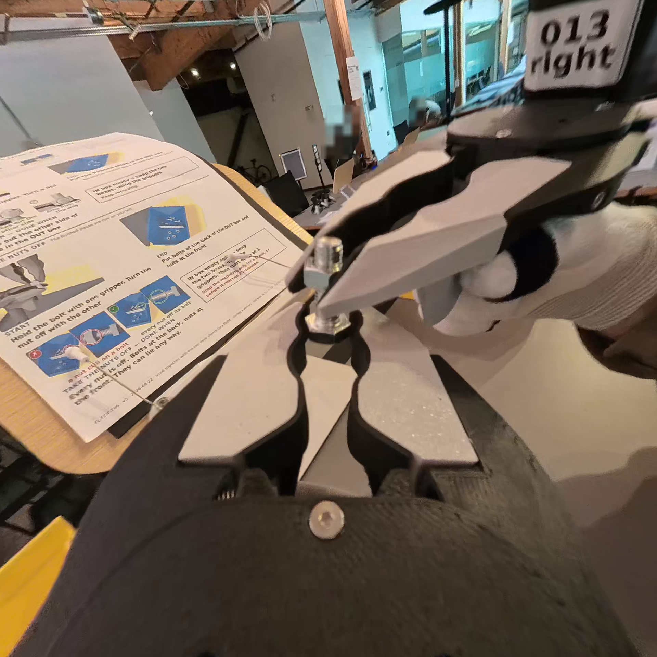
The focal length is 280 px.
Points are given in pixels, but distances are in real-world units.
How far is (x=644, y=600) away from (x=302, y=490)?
277 millimetres

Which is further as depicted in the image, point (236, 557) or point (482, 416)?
point (482, 416)

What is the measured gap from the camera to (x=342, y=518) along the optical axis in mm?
49

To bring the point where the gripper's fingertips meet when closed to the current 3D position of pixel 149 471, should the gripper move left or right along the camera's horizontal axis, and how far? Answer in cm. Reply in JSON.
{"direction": "left", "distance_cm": 3.9}

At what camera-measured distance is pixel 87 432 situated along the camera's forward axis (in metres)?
0.211

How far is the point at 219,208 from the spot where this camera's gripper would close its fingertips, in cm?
28.0

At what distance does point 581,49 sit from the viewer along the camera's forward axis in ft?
0.380

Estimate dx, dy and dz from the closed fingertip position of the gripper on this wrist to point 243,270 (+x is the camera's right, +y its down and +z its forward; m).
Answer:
(-0.099, -0.057, 0.177)

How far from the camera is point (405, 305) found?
0.522 m

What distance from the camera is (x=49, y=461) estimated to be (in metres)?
0.202

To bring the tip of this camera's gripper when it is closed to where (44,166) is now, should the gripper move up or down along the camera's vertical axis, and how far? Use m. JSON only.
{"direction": "up", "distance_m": 0.183}

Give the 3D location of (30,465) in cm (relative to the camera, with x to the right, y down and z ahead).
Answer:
(-170.1, 78.0, 157.2)

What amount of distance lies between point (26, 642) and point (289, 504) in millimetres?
40

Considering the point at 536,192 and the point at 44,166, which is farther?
the point at 44,166

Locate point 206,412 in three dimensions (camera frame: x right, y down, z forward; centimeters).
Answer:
(-3.2, 2.2, 7.3)

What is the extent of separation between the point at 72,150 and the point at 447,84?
192.33 inches

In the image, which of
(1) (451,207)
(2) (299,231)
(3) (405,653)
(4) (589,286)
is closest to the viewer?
(3) (405,653)

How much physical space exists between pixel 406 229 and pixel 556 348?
0.385 m

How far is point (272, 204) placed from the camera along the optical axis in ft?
1.257

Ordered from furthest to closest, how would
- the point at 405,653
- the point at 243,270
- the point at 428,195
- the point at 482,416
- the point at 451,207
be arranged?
the point at 243,270, the point at 428,195, the point at 451,207, the point at 482,416, the point at 405,653

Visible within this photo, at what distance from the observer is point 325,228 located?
104 millimetres

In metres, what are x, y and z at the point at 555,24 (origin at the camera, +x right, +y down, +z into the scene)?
(0.095, -0.127, 0.115)

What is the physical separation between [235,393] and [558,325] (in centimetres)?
46.2

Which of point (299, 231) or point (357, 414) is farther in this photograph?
point (299, 231)

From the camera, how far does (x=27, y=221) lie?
266mm

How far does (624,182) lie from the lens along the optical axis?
50.83 inches

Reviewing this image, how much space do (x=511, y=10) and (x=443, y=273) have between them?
782.1 centimetres
